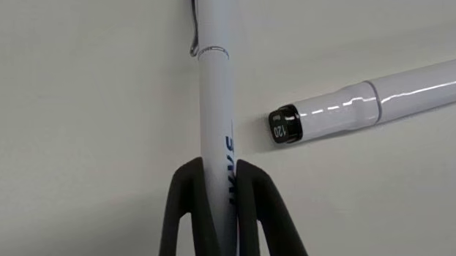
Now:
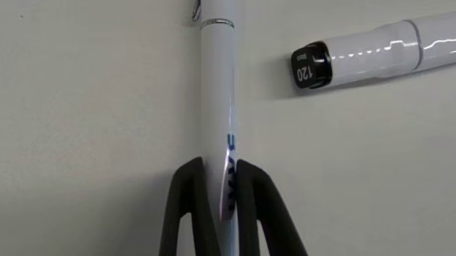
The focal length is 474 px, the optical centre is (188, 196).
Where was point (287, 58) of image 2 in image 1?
[265, 117]
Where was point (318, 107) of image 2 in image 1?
[295, 159]
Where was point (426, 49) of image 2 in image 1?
[383, 103]
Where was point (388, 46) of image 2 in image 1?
[349, 102]
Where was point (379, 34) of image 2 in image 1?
[342, 94]
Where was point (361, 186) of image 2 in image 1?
[336, 224]
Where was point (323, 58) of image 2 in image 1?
[294, 117]
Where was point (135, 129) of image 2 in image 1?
[136, 185]
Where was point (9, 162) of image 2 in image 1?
[32, 218]
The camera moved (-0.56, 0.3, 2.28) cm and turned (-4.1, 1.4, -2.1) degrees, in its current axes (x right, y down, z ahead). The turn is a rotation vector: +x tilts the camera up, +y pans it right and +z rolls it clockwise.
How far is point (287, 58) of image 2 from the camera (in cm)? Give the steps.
Match in image 1: (265, 117)
Lens distortion: small
Without the rotation = (265, 117) rotated by (4.1, -1.4, 2.1) degrees = (258, 85)
Parallax in x = 258 - 287 = -29 px
Pixels from centre = 258 - 188 = 70 px
Depth = (focal length * move right - pixels from centre * move ahead) / parallax = (474 * (-0.56) - 70 * 2.28) / (-29) = (-265.44 - 159.6) / (-29) = -425.04 / (-29) = 14.7 cm
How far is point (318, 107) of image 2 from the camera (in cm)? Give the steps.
Match in image 1: (295, 159)
Lens distortion: small
Without the rotation = (295, 159) rotated by (4.1, -1.4, 2.1) degrees = (286, 129)
Parallax in x = 286 - 318 = -32 px
Pixels from centre = 286 - 188 = 98 px
Depth = (focal length * move right - pixels from centre * move ahead) / parallax = (474 * (-0.56) - 98 * 2.28) / (-32) = (-265.44 - 223.44) / (-32) = -488.88 / (-32) = 15.3 cm
